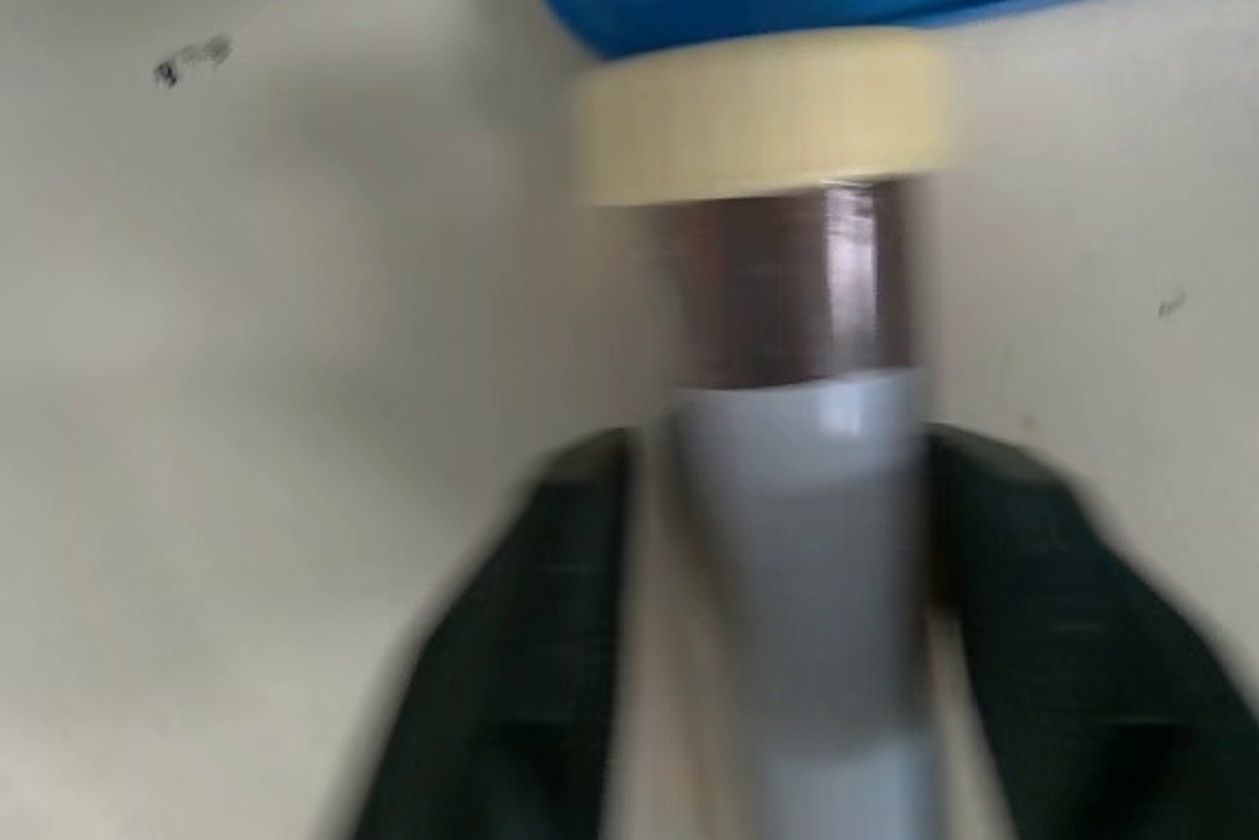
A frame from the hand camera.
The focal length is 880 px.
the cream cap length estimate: 4 centimetres
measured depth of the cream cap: 8 centimetres
